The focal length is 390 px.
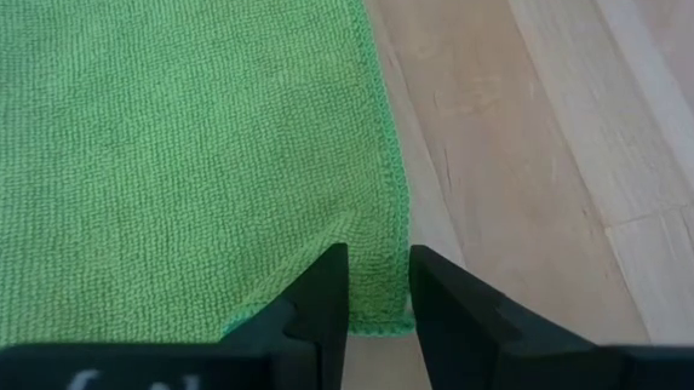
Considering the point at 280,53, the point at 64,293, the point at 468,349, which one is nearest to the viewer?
the point at 468,349

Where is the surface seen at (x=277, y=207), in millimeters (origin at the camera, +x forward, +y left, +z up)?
(126, 22, -4)

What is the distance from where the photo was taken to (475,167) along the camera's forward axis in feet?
0.450

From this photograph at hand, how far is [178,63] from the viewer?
0.453 ft

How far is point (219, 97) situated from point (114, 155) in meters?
0.040

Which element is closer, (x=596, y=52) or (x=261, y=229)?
(x=261, y=229)

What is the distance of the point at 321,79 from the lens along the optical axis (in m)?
0.137

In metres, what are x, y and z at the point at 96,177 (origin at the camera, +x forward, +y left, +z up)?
(0.128, 0.082, 0.006)

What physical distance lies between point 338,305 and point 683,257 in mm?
120

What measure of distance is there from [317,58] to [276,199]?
0.052m

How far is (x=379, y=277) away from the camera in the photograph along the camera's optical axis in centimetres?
12.0

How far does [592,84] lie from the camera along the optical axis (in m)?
0.144

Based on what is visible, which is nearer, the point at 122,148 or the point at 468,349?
the point at 468,349

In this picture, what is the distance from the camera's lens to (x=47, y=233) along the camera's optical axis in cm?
12.3

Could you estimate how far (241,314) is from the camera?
117mm

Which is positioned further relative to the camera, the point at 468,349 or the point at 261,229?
the point at 261,229

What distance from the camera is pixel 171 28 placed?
0.141m

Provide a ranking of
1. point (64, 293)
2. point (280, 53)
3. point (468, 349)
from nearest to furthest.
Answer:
point (468, 349) → point (64, 293) → point (280, 53)

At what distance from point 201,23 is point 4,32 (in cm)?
7.0

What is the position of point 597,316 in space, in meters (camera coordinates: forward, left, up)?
(0.123, -0.080, -0.039)

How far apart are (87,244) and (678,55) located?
21.8cm

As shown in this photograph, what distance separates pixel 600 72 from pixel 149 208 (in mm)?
166

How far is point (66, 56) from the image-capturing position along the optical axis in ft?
0.452
